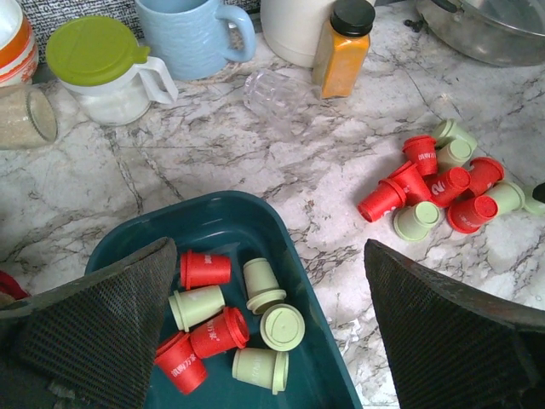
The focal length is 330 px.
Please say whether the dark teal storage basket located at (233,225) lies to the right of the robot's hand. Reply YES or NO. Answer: NO
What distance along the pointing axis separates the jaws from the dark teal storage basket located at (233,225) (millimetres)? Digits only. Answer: 115
